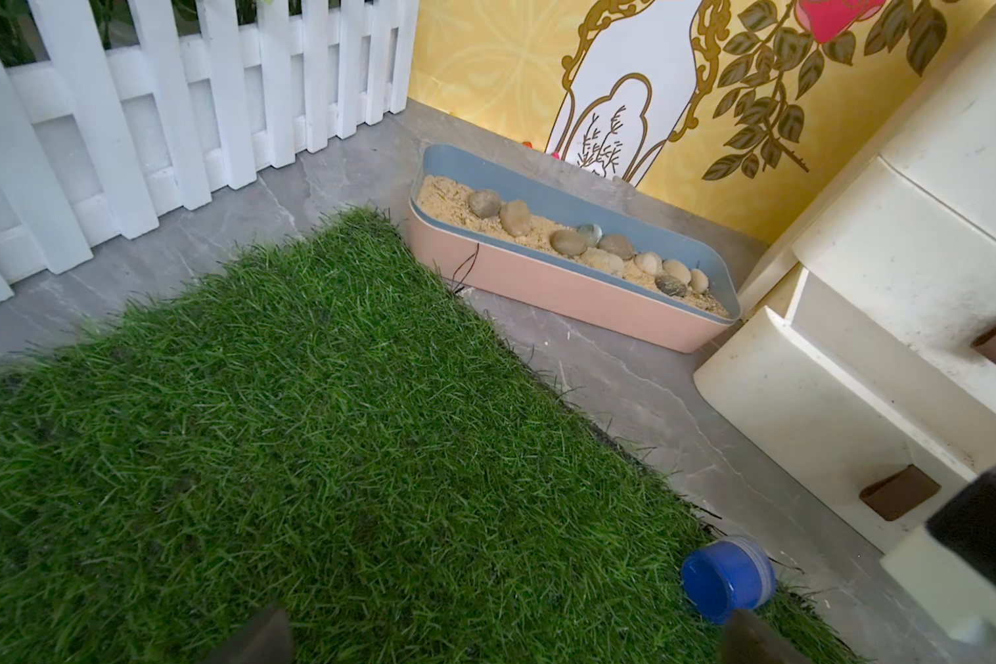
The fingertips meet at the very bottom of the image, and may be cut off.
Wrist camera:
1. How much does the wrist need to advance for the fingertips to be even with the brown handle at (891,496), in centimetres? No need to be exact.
16 centimetres from the fingertips.
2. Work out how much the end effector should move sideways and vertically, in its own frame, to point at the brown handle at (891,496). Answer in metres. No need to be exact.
Shift 0.26 metres to the right and 0.10 metres down.
